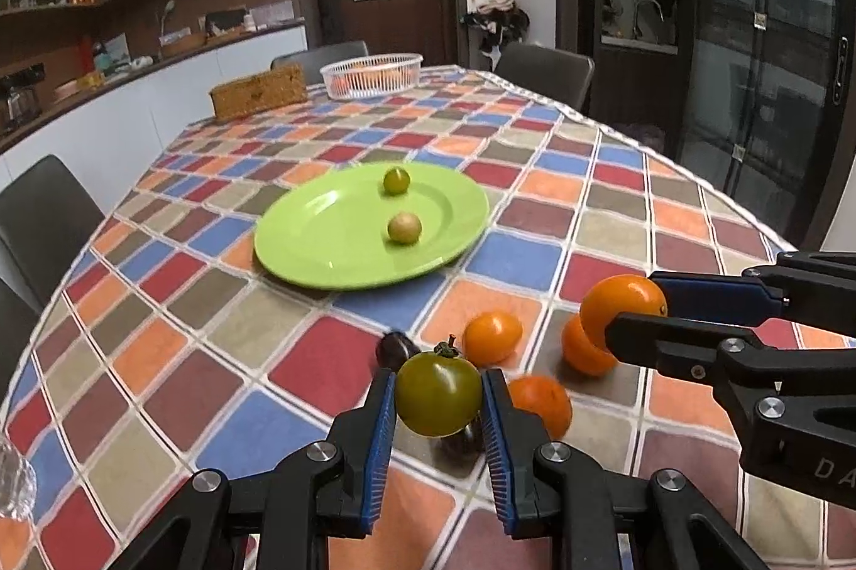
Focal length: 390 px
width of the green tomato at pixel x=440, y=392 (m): 0.028
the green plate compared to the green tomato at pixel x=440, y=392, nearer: green tomato
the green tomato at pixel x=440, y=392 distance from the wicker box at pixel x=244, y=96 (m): 0.999
